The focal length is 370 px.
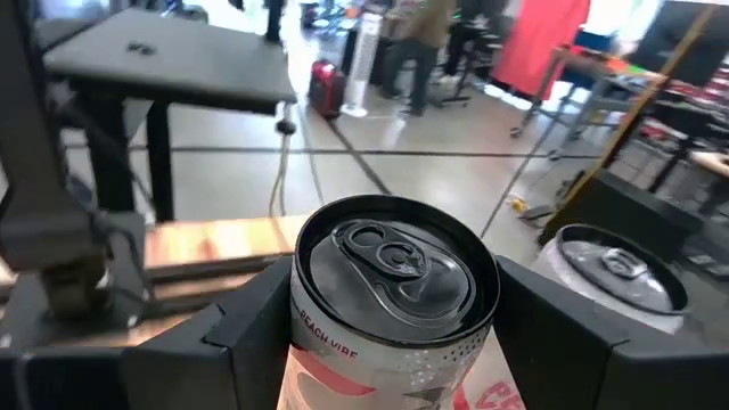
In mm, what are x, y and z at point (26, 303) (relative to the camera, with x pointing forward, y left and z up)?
(396, 364, -104)

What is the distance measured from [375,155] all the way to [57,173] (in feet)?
8.947

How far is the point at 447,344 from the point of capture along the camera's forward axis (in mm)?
82

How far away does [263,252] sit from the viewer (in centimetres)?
57.2

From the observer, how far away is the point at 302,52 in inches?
177.33

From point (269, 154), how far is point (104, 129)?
1.885 metres

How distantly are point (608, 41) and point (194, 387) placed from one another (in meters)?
5.190

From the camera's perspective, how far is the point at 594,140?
13.259 feet

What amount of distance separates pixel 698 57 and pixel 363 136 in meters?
2.272

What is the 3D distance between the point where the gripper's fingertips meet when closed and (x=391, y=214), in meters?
0.019

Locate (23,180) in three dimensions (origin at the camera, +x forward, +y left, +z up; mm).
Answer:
(308, 286, 23)

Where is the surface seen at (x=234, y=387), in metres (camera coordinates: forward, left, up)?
(0.062, 0.022, -0.031)

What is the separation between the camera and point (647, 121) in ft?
8.257

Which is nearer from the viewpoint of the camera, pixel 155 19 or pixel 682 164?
pixel 155 19

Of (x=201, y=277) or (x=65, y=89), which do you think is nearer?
(x=201, y=277)

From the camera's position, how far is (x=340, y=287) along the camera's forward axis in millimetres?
92

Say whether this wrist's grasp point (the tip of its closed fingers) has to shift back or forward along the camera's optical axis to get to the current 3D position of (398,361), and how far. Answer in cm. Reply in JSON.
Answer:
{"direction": "back", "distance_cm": 2.8}

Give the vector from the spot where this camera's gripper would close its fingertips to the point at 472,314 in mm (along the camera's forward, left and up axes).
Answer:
(-18, -17, -8)

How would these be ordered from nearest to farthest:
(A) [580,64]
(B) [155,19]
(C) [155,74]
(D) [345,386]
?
(D) [345,386] → (C) [155,74] → (B) [155,19] → (A) [580,64]

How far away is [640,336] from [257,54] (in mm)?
1075

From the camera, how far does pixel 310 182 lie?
2.415 metres

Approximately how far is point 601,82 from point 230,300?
12.863 feet

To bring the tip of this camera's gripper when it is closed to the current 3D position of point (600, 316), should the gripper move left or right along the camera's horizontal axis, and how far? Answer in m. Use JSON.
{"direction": "right", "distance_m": 0.034}

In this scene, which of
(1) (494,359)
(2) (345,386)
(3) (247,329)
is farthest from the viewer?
(1) (494,359)

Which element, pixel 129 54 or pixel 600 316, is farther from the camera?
pixel 129 54

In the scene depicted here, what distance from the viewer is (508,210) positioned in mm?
2709

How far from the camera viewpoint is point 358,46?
3.400 metres
